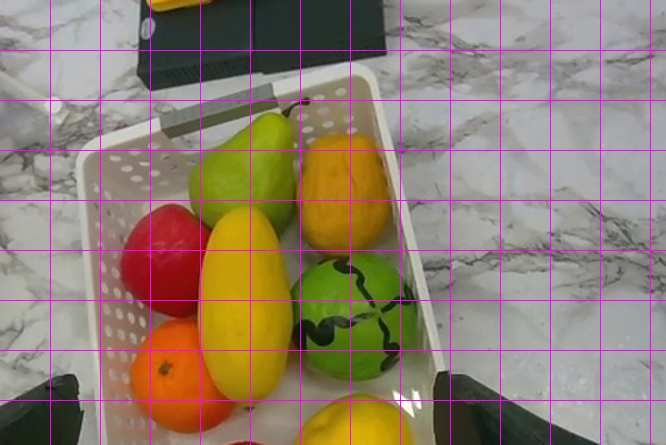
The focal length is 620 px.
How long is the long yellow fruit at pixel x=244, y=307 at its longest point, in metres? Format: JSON {"answer_m": 0.119}
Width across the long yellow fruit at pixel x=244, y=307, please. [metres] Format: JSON {"answer_m": 0.054}
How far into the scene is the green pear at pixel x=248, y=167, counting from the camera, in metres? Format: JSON {"answer_m": 0.402}
